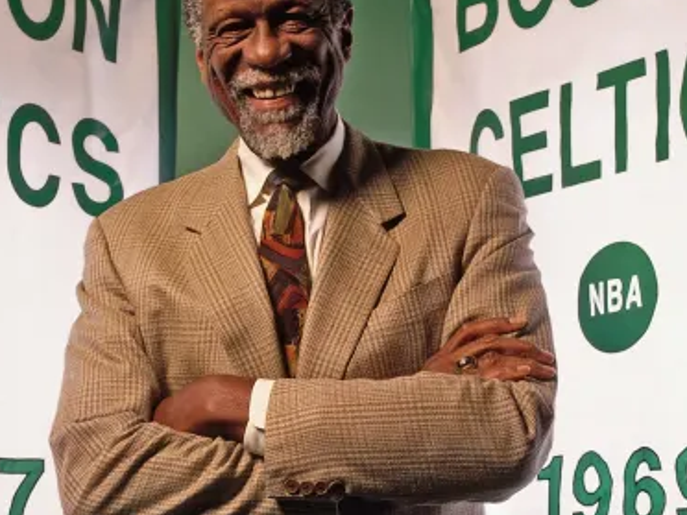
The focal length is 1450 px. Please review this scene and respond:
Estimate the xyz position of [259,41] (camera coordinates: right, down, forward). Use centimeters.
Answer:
(-12, -31, 204)

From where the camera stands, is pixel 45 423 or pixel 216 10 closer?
pixel 216 10

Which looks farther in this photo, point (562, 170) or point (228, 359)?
point (562, 170)

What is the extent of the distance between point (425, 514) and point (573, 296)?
163cm

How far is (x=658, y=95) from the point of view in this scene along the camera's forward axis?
3317mm

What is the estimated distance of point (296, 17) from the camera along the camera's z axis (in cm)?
207

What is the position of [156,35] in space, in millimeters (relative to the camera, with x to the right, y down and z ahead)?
(-508, -600, 3905)

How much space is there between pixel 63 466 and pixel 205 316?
29cm

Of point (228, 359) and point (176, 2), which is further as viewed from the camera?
point (176, 2)

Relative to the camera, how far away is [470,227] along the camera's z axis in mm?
2084

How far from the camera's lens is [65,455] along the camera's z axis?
2.01 m

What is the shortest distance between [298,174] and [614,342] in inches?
56.6

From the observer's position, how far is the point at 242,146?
2.21 metres

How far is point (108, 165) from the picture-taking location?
3.75 m

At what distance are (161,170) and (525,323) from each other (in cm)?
203

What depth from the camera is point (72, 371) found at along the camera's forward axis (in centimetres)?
208

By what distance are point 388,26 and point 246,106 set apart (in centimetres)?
227

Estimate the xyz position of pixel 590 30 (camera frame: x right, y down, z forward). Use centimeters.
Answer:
(59, -55, 352)

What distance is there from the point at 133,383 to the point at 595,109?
1788 mm

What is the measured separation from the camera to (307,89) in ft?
6.77

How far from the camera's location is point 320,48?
2.07m
